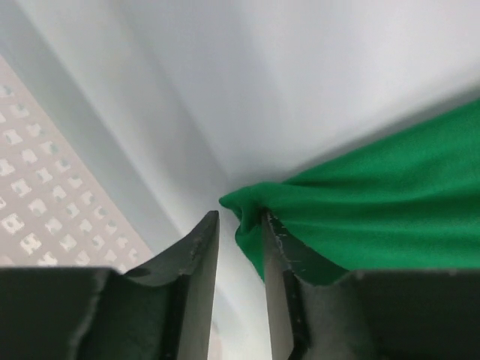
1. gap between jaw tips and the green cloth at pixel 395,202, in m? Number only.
0.073
